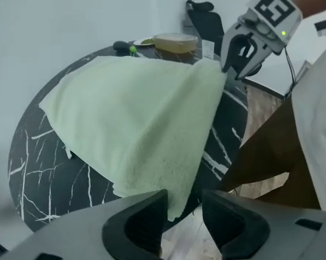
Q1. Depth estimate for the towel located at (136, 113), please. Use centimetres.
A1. 19 cm

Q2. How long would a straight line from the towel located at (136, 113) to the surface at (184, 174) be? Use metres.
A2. 0.13 m

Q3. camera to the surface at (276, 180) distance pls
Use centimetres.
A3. 62 cm

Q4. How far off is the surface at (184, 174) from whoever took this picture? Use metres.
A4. 0.11 m

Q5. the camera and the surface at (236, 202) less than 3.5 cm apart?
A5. no

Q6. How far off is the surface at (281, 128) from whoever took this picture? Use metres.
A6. 0.15 m

